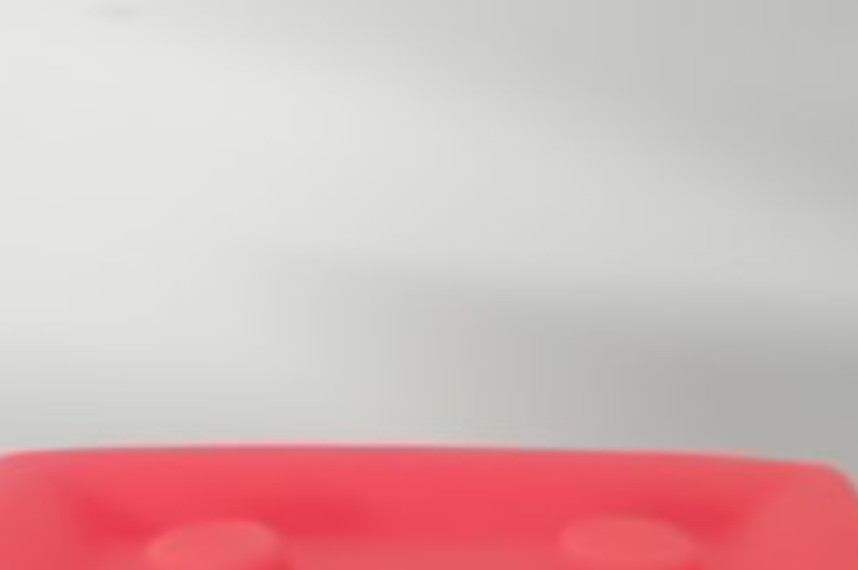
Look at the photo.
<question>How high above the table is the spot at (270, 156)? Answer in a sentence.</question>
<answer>Measured up from the table, the spot at (270, 156) is at 0.000 meters.</answer>
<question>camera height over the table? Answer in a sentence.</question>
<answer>The lens's height over the table is 0.187 meters.</answer>
